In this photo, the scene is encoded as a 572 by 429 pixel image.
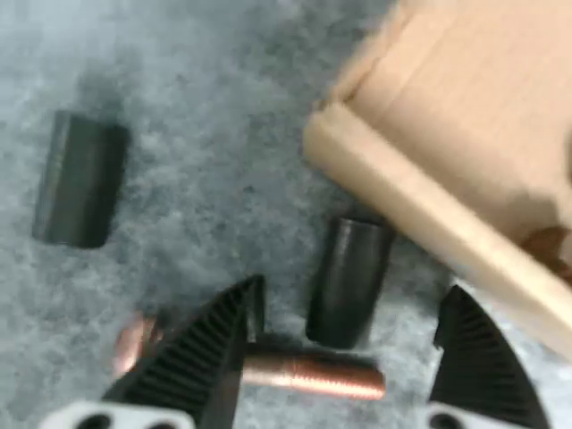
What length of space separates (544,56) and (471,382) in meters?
0.091

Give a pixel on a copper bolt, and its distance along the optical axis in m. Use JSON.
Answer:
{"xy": [312, 374], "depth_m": 0.110}

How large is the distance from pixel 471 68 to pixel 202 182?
0.082 metres

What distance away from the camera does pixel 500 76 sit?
114 mm

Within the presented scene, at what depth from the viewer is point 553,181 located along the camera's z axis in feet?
0.375

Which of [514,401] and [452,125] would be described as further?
[452,125]

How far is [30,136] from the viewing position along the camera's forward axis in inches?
4.50

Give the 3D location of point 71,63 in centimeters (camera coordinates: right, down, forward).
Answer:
(-6.3, -4.3, 11.4)

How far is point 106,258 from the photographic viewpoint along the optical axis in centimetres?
11.5

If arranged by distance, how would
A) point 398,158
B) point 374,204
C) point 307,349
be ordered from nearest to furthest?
1. point 398,158
2. point 374,204
3. point 307,349

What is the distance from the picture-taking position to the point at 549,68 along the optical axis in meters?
0.114

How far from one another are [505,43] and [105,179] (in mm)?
115

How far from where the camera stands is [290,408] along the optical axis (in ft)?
0.382

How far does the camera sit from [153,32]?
11.4 centimetres

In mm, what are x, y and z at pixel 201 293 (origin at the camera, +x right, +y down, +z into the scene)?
(-27, 22, 116)

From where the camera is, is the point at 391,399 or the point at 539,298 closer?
the point at 539,298

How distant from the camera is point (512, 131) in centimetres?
11.4

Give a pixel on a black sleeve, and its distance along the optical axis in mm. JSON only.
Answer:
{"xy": [344, 267], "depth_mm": 102}

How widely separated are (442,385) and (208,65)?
0.101 meters
